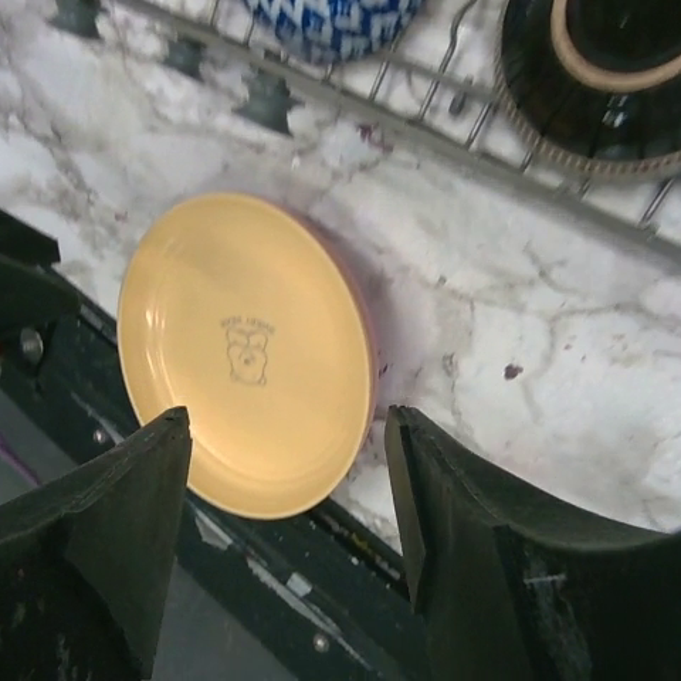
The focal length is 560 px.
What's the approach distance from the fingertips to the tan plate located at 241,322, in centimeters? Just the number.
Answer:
16.0
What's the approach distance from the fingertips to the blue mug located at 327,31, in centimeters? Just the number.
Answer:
20.0
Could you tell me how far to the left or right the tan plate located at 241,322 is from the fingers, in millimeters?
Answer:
left: 39
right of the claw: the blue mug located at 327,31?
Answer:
yes
